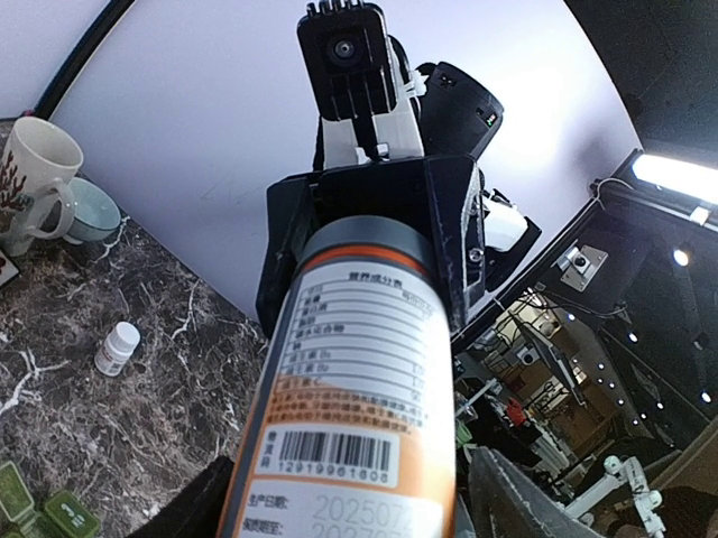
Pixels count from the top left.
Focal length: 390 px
### Check the wrist cam and decide if the hand goes up or down to aim at the mug at pixel (48, 163). Use a full sentence.
In this camera frame, the fingers aim at the mug at pixel (48, 163) once they move up.

### Is the mug at pixel (48, 163) positioned to the left or right of the gripper in this frame? Use a full sentence.
Relative to my fingers, the mug at pixel (48, 163) is on my left.

### For alignment with the small white cap at pixel (123, 339), is a left correction of the hand required? Yes or no?
Yes.

### What's the approach distance from the fingertips to the mug at pixel (48, 163)? [centimetres] Round it. Use a full sentence.
Measured along the approach axis, the fingertips are short of the mug at pixel (48, 163) by 24 centimetres.

